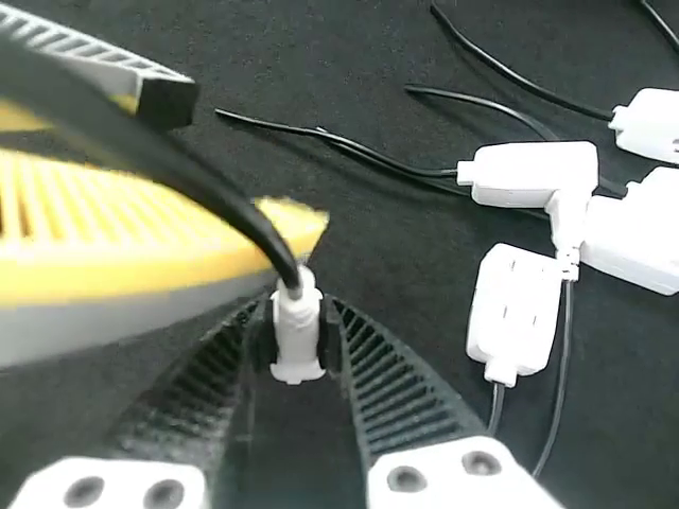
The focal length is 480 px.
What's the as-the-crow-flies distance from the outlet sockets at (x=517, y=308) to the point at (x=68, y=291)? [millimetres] 170 mm.
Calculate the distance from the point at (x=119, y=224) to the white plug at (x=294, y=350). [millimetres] 64 mm.
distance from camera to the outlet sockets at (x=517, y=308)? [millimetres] 193 mm.
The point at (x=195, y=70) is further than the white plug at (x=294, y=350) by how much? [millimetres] 149 mm.
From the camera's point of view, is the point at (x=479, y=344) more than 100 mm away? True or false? True.
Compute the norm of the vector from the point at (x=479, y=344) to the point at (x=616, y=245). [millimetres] 77 mm.
